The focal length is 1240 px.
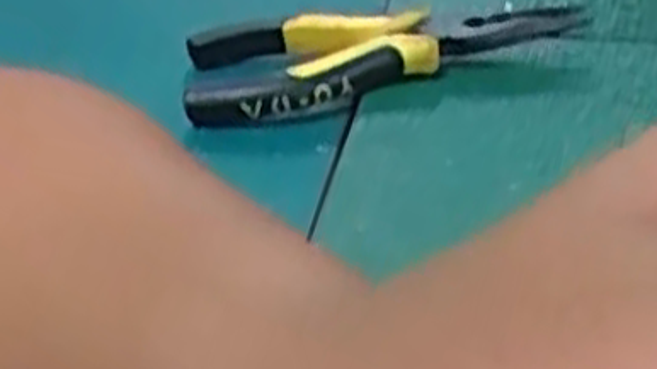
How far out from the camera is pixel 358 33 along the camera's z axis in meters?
0.484

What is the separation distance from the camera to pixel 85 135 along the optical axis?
0.924 feet

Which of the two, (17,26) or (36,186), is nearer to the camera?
(36,186)

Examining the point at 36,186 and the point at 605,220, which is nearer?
the point at 605,220

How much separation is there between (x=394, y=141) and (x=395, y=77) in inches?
1.32

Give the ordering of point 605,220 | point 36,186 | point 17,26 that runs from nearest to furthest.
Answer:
point 605,220
point 36,186
point 17,26

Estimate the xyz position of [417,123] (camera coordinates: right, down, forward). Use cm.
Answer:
(3.3, -2.3, 46.3)

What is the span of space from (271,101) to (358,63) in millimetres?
36

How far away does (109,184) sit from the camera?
25.3 centimetres

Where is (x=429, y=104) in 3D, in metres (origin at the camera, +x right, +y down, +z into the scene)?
(0.038, -0.030, 0.466)

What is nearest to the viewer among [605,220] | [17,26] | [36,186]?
[605,220]

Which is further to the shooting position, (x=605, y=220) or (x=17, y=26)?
(x=17, y=26)

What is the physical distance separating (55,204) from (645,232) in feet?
0.561

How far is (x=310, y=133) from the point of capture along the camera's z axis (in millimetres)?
478

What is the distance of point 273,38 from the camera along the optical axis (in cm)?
50.5

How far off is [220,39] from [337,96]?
71mm

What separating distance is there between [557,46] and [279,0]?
0.561ft

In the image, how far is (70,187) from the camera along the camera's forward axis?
0.856 ft

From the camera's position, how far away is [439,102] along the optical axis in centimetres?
46.0

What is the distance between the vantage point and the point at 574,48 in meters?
0.495

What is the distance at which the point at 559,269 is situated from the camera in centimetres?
11.6

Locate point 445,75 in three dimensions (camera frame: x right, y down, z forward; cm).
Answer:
(4.6, -4.3, 49.0)
